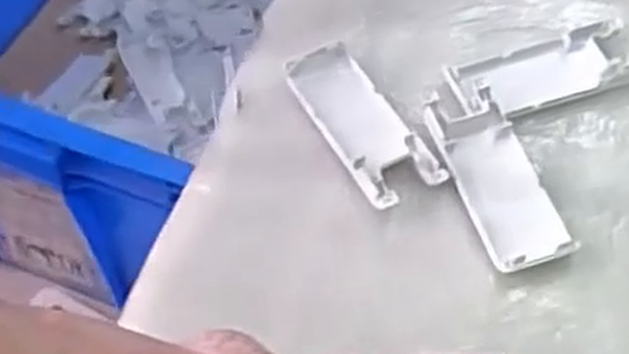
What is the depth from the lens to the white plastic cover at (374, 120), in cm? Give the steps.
Opposite edges: (293, 60), (397, 202)
True size parallel to the image plane ≈ 9.2 cm
Size in the image = √((397 - 293)² + (202 - 60)²) = 176 px
Focal length ≈ 970 px
Depth = focal length · true size / size in the image = 970 · 9.2 / 176 = 50.7 cm
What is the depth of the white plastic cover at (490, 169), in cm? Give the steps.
Opposite edges: (434, 98), (526, 269)
True size parallel to the image plane ≈ 9.6 cm
Size in the image = √((526 - 434)² + (269 - 98)²) = 194 px
Depth = focal length · true size / size in the image = 970 · 9.6 / 194 = 48.0 cm
